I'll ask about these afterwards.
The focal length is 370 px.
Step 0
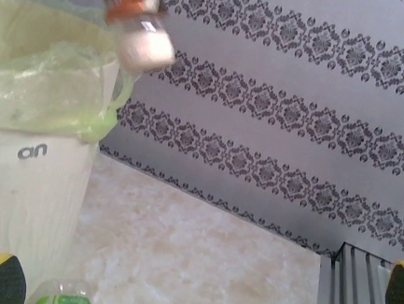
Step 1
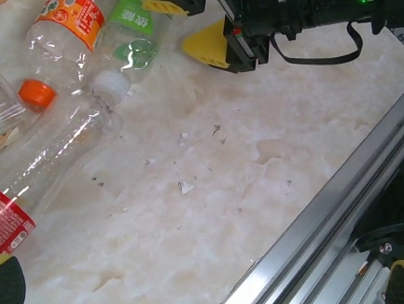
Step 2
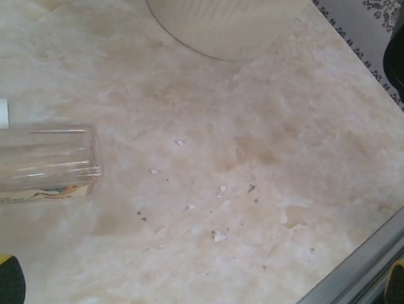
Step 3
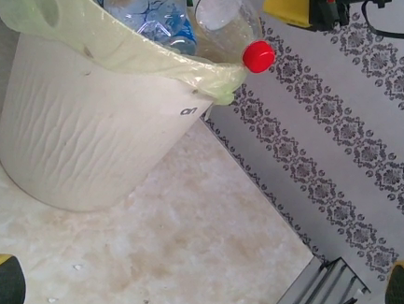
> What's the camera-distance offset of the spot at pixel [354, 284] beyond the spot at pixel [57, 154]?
The spot at pixel [354, 284] is more remote from the camera than the spot at pixel [57, 154] by 34.1 cm.
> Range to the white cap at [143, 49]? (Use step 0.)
Relative to the camera, the white cap at [143, 49] sits at a depth of 20.3 cm.
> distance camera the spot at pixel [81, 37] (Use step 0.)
The spot at pixel [81, 37] appears at a camera distance of 43.2 cm.
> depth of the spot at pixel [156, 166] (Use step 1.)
The depth of the spot at pixel [156, 166] is 36.4 cm.
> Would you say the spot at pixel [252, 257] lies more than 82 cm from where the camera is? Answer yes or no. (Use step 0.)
no
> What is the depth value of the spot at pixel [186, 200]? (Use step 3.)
Along the camera's viewing axis, the spot at pixel [186, 200] is 65.5 cm out.
